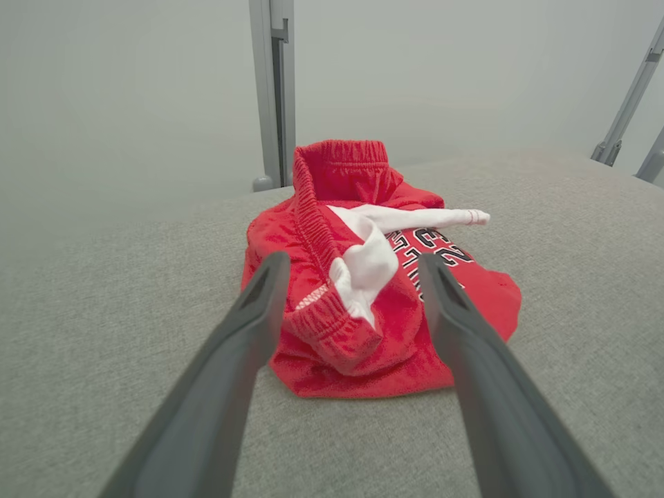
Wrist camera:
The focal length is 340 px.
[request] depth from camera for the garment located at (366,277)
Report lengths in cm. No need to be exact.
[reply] 17 cm
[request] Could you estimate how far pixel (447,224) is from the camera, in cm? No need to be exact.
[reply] 21 cm
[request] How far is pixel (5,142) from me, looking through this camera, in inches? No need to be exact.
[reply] 19 in
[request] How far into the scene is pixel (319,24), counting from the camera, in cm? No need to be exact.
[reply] 53 cm
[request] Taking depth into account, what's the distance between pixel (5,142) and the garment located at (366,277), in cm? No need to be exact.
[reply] 57 cm
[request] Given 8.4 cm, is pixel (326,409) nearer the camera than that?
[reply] no
